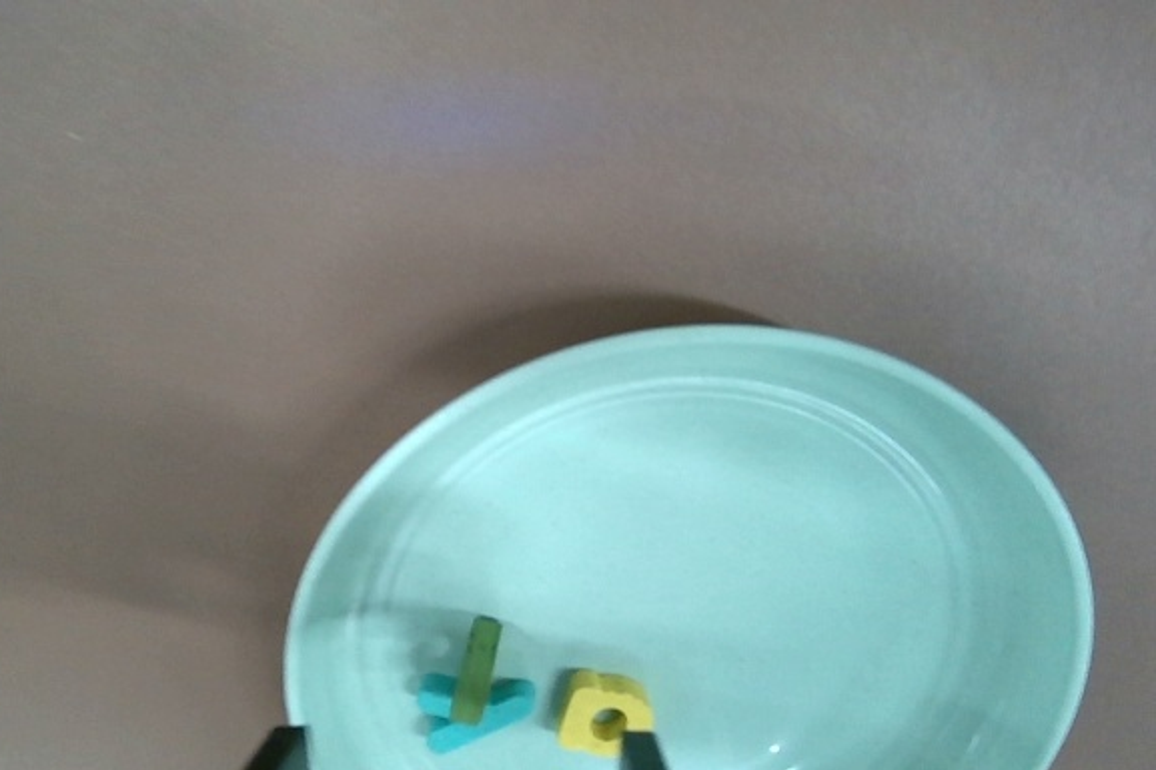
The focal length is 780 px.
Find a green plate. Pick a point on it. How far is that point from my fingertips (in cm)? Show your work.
Where the fingertips would meet: at (468, 766), depth ≈ 16.4 cm
Green plate: at (776, 542), depth ≈ 20.0 cm
Forward = object depth − fingertip depth = 20.0 − 16.4 = 3.6 cm
Right of the fingertips ≈ 7.7 cm
Down from the fingertips ≈ -4.5 cm
Straight-line distance = √(forward² + right² + down²) = √(3.6² + 7.7² + (-4.5)²) = 9.6 cm
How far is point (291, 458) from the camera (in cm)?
19.5
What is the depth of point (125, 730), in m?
0.233
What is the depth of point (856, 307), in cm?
17.8
